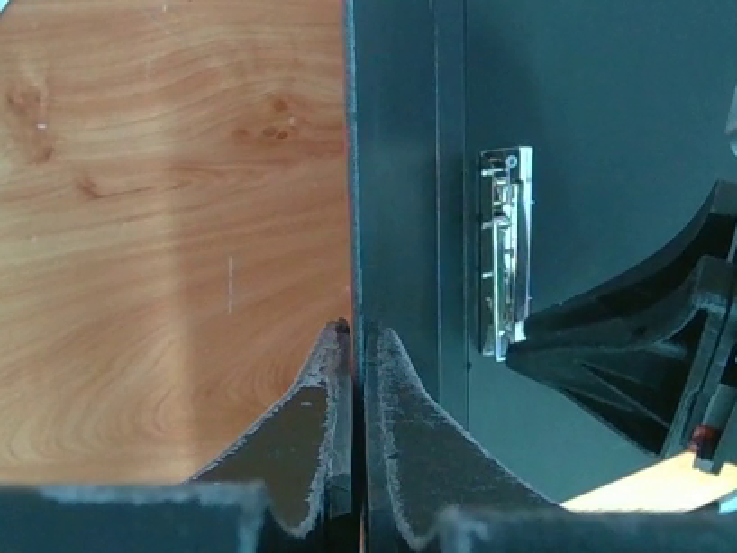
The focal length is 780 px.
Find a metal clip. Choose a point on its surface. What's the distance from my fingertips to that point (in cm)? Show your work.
Where the fingertips would meet: pixel (359, 340), depth ≈ 14.9 cm
Metal clip: pixel (503, 161), depth ≈ 34.2 cm
Forward = object depth − fingertip depth = 34.2 − 14.9 = 19.3 cm
Right of the fingertips ≈ 6.1 cm
Down from the fingertips ≈ -5.6 cm
Straight-line distance = √(forward² + right² + down²) = √(19.3² + 6.1² + (-5.6)²) = 21.0 cm
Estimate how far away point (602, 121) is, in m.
0.37
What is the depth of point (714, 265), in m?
0.26
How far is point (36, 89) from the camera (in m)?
0.26
